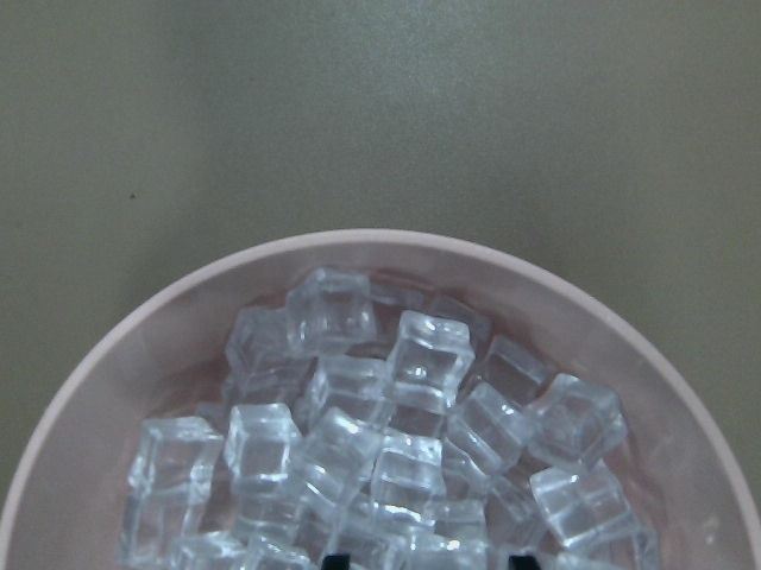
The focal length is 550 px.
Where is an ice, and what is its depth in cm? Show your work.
Pixel: (577, 415)
Opposite edges: (527, 408), (621, 441)
Span in pixels = √((621 - 527)² + (441 - 408)²) = 100 px
True span ≈ 3.0 cm
Distance from the camera = focal length · true span / span in pixels = 550 · 3.0 / 100 = 16.5 cm
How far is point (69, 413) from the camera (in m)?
0.149
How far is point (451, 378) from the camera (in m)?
0.170
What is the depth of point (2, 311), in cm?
25.1
